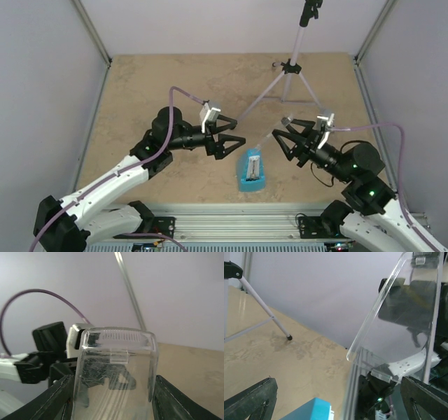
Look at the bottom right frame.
What three-part shift, in the hand's frame, reaches the metronome located at (309, 411)? Answer in a sentence.
Answer: For the jaws to reach the metronome located at (309, 411), they need to travel 3.7 cm left, 9.6 cm down and 4.8 cm forward.
